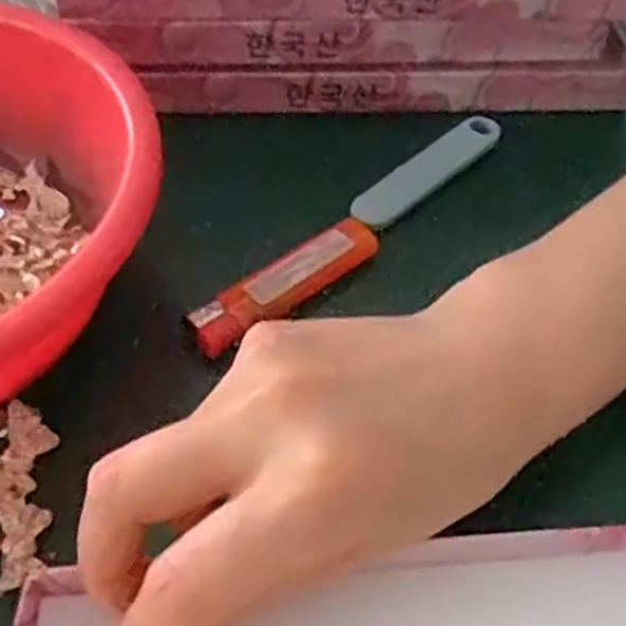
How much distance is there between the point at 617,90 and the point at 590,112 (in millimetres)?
15

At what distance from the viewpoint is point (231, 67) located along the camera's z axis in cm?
37.3

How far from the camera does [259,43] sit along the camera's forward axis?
0.368 meters

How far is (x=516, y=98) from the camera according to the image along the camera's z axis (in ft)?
1.290

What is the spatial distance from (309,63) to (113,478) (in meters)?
0.239

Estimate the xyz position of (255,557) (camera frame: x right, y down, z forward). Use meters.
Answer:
(-0.013, 0.054, 0.187)

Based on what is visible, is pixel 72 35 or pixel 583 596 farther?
pixel 72 35

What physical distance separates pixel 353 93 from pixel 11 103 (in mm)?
150

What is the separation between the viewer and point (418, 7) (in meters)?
0.359

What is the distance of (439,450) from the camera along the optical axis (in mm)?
206

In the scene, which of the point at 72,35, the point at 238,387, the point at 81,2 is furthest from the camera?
the point at 81,2

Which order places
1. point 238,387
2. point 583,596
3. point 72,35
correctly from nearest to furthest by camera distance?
point 238,387
point 583,596
point 72,35

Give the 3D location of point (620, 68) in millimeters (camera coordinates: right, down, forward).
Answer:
(145, -116, 392)

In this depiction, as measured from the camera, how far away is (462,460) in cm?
21.2

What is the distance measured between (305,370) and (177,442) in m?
0.035

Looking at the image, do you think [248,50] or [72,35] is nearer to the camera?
[72,35]

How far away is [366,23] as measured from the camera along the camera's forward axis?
362mm

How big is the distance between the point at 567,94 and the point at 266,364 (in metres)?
0.258

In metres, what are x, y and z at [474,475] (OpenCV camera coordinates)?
(0.042, 0.042, 0.217)

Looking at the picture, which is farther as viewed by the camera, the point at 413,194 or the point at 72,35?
the point at 413,194

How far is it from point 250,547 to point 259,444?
0.022 m

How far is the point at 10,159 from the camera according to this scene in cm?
34.8

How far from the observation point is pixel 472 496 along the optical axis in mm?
218
